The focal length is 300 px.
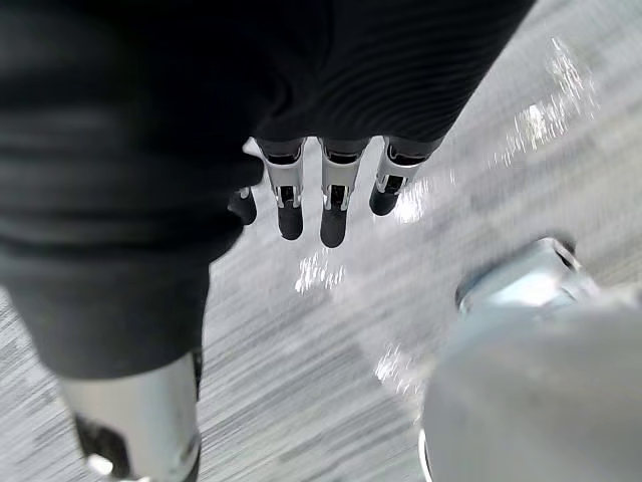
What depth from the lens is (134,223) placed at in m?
0.044

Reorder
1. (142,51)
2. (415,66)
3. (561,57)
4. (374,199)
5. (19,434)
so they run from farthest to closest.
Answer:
(19,434) > (561,57) > (374,199) > (415,66) > (142,51)

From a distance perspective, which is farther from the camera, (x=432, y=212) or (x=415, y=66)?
(x=432, y=212)

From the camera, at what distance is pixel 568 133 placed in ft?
1.520

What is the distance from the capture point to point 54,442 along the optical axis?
0.682 metres

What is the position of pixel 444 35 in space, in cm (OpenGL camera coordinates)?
(2.5, 4.1, -5.6)

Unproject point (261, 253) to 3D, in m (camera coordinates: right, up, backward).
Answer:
(-0.097, 0.000, -0.577)

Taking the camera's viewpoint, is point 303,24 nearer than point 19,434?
Yes

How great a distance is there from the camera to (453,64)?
0.063 metres

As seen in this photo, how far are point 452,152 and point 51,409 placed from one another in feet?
3.344

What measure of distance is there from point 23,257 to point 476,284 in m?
0.523

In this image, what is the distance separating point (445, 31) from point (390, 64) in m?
0.011

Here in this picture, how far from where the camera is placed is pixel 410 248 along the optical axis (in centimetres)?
50.6

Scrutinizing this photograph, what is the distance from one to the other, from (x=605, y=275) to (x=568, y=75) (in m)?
0.318

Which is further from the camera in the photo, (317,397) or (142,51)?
(317,397)

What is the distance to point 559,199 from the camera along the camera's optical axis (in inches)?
18.00

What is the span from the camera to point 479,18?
0.054 metres

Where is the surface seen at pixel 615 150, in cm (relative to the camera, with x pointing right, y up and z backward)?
(45.8, 15.6, -44.4)

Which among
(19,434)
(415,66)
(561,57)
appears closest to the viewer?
(415,66)

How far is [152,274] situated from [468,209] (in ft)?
1.736

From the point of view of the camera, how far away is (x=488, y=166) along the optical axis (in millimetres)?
489

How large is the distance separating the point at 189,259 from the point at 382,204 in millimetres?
135

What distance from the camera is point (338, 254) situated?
1.762ft
